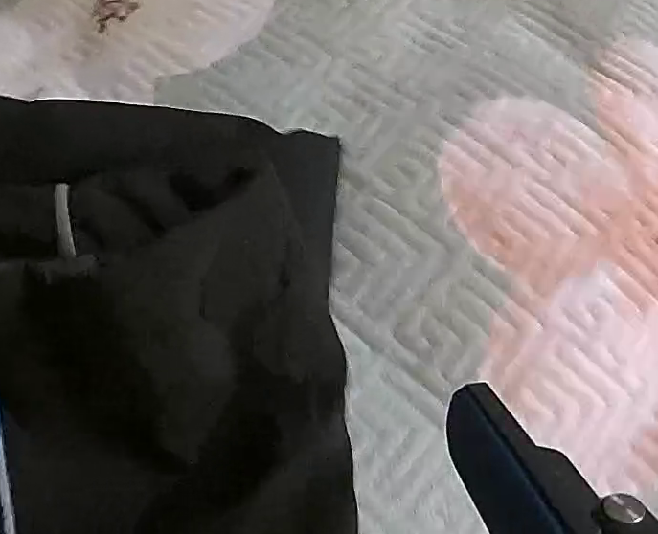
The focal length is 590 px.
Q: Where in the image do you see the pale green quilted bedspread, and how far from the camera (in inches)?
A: (x=421, y=47), 10.4 inches
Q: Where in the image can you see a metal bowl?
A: Not in the image.
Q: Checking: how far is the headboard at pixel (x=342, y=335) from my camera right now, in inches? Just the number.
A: Not in frame.
